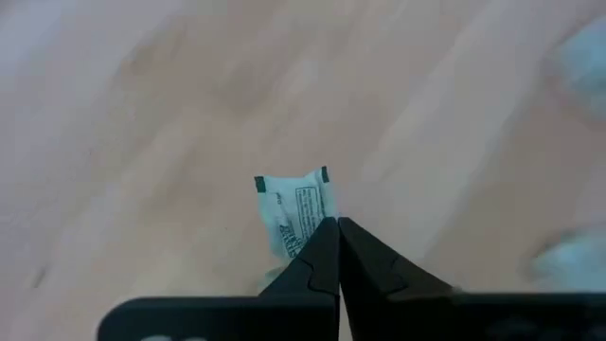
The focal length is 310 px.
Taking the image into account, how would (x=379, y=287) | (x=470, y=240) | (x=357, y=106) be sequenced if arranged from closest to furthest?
(x=379, y=287) < (x=470, y=240) < (x=357, y=106)

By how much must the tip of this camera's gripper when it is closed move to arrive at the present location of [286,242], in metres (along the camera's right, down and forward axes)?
(-0.017, 0.007, 0.006)

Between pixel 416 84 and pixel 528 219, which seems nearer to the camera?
pixel 528 219

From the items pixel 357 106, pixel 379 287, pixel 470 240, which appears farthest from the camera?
pixel 357 106

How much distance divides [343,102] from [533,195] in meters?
0.103

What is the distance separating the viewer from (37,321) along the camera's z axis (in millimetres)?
134

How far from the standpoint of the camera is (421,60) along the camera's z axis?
169 millimetres

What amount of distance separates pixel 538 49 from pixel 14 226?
0.942ft

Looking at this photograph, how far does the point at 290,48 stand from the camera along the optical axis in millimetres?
172

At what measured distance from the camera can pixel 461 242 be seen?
0.462ft

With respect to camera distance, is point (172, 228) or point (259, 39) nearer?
point (172, 228)

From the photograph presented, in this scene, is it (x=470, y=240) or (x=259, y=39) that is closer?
(x=470, y=240)

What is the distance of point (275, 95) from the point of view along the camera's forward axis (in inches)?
6.45

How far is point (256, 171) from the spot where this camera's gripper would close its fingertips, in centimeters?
5.8

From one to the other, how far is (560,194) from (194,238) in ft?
0.577

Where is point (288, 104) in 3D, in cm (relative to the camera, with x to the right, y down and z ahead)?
(-0.9, -3.6, 16.2)

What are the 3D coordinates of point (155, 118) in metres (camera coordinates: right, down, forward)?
(-0.079, -0.029, 0.161)

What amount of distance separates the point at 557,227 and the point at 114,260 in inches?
8.15

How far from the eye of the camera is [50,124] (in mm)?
161

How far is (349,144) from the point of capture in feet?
0.509

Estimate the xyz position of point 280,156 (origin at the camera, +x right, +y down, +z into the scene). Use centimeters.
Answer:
(-1.2, -0.9, 15.4)

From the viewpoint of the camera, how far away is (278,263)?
14.0 centimetres

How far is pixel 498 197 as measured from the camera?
0.147 meters

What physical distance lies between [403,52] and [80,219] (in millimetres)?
188

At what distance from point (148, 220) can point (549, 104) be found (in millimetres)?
213

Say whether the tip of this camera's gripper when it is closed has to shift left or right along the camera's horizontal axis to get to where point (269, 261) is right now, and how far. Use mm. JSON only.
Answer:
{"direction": "left", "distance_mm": 27}

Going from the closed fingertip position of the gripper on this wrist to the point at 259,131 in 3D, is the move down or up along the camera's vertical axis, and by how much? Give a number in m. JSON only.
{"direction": "up", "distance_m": 0.041}
